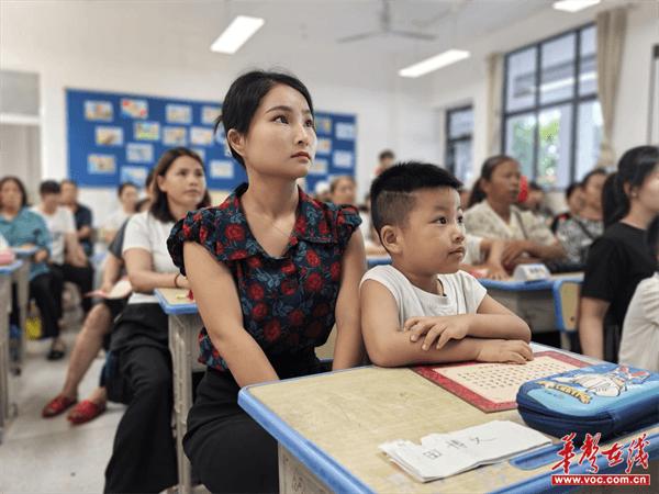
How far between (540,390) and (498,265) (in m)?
1.71

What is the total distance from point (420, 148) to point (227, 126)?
810 centimetres

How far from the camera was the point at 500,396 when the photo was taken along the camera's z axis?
0.79 metres

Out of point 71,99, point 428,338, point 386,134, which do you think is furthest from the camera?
point 386,134

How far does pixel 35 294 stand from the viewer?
145 inches

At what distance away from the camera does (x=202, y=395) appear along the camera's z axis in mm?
1194

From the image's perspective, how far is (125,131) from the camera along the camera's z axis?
6.89 m

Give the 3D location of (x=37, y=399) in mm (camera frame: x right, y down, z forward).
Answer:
(-1536, 801, 2832)

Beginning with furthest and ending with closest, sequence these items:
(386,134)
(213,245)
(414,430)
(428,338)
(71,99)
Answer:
1. (386,134)
2. (71,99)
3. (213,245)
4. (428,338)
5. (414,430)

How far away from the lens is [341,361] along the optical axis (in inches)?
44.1

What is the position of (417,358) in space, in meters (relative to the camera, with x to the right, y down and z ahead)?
(0.16, 0.20, 0.95)

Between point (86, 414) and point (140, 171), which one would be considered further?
point (140, 171)

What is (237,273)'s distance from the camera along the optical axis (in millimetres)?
1127

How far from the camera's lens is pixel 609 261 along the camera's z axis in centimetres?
177

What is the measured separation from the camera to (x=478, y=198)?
2971 millimetres

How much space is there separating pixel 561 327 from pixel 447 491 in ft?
4.88

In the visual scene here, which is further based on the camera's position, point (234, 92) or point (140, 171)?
point (140, 171)

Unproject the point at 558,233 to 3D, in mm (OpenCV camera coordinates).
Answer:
(1331, -80, 3125)

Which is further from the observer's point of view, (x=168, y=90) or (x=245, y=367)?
(x=168, y=90)

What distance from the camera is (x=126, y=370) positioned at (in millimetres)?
1857

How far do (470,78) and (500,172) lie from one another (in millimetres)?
6068

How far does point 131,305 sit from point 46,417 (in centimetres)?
99

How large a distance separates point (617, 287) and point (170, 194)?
67.2 inches
